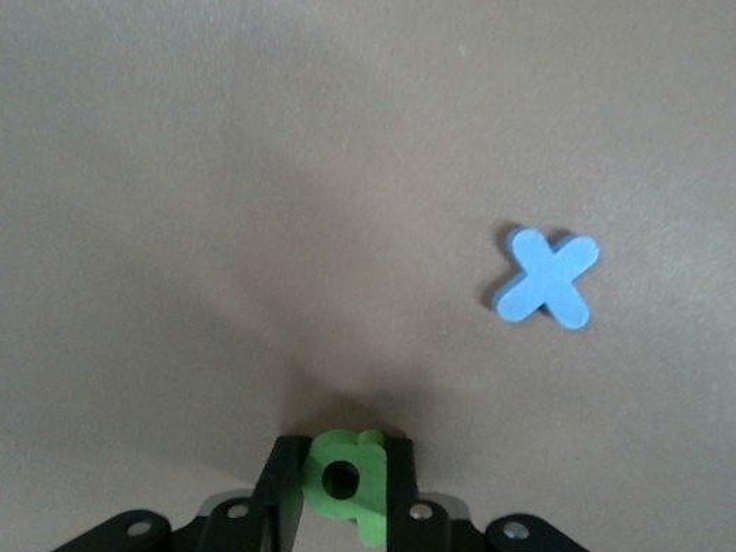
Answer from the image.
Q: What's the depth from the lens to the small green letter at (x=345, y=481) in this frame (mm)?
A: It's roughly 155 millimeters from the lens.
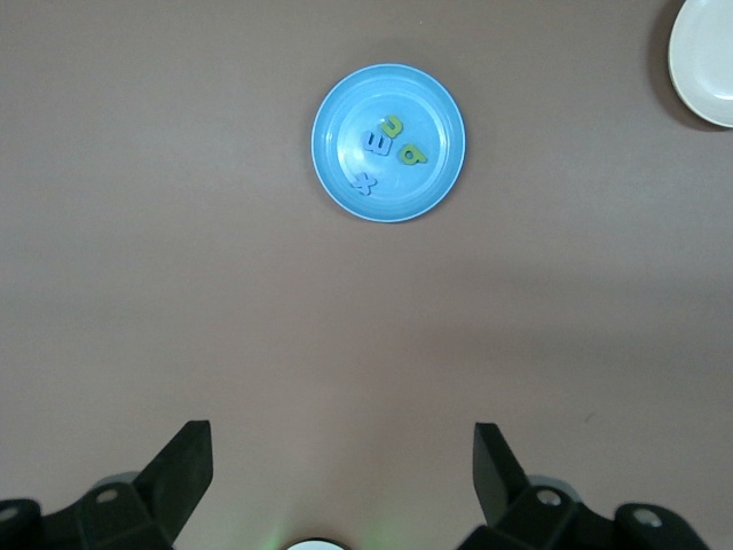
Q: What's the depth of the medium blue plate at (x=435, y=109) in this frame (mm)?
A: It's roughly 577 millimeters from the lens.
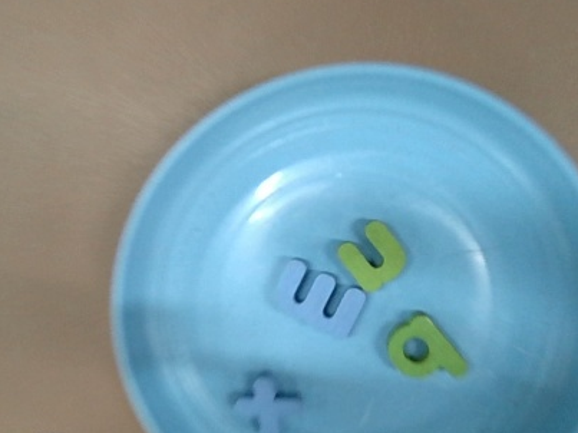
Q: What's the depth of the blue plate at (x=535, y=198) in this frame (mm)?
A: It's roughly 223 millimeters from the lens.
